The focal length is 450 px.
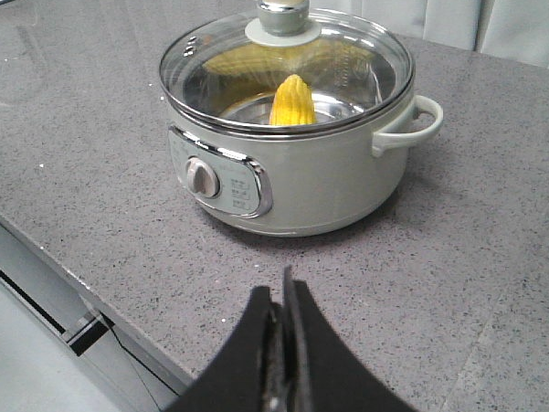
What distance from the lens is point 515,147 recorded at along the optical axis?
21.01 inches

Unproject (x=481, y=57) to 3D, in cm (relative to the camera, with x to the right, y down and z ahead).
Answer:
(31.7, -22.8, 69.1)

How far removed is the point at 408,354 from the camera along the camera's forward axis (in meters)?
0.358

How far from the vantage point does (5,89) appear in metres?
0.718

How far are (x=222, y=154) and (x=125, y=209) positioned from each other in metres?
0.183

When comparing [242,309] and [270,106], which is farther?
[270,106]

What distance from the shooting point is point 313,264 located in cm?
42.8

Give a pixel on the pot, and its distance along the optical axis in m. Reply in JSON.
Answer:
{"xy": [311, 178], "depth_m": 0.374}

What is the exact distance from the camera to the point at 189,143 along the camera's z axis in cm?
38.7

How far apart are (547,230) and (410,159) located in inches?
6.23

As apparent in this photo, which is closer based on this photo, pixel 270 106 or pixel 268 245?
pixel 268 245

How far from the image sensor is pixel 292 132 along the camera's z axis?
34.7cm

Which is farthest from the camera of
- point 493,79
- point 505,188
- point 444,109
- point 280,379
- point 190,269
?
point 493,79

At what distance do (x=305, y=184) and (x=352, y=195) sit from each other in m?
0.049

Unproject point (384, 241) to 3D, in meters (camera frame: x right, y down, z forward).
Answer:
(0.107, 0.035, 0.443)

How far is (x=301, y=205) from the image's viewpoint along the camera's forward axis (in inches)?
15.44

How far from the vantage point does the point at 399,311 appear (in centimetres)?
38.7

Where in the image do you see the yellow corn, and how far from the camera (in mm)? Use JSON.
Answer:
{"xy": [292, 102], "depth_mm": 466}

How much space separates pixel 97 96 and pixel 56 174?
0.183 m
